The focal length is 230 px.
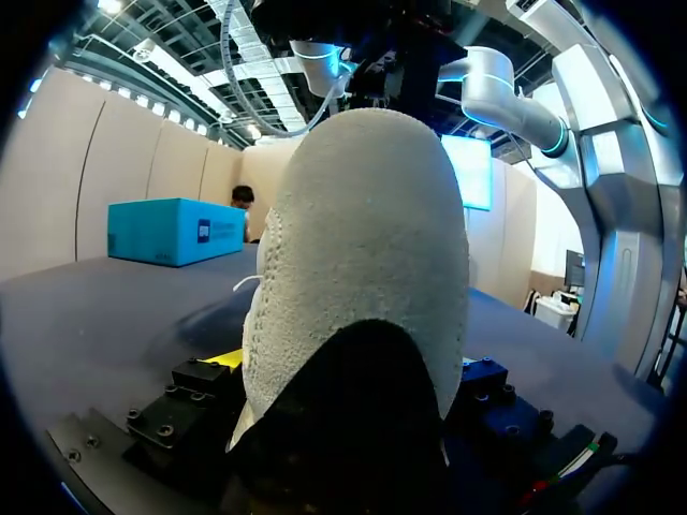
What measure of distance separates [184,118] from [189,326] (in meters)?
5.95

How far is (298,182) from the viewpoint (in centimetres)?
7.3

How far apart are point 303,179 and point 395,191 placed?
0.03 meters

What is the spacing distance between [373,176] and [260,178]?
2763mm

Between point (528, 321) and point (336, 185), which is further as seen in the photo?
point (528, 321)

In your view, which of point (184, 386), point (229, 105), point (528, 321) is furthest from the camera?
point (229, 105)

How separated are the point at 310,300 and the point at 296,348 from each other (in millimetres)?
16

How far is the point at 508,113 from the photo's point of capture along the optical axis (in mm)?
290

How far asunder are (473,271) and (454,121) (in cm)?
314.7

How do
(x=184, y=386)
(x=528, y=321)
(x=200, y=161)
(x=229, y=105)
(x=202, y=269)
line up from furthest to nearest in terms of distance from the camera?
1. (x=229, y=105)
2. (x=200, y=161)
3. (x=202, y=269)
4. (x=528, y=321)
5. (x=184, y=386)

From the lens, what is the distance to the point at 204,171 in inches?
83.20

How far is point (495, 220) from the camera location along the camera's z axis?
205.3 cm

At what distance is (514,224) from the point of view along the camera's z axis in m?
2.12

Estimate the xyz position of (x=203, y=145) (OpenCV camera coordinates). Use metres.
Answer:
(-1.568, -1.340, 1.982)

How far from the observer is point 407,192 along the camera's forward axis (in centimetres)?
6.9

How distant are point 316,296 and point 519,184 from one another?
124.24 inches

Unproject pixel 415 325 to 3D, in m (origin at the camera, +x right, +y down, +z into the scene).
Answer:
(0.024, 0.020, 0.067)

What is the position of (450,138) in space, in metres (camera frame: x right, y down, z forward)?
(0.971, -1.104, 1.633)

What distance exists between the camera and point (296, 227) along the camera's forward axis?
72 mm

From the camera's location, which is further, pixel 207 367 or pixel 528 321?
pixel 528 321

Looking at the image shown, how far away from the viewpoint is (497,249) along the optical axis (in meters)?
2.11

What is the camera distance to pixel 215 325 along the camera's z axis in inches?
7.20

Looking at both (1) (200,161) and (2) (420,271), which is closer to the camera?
(2) (420,271)
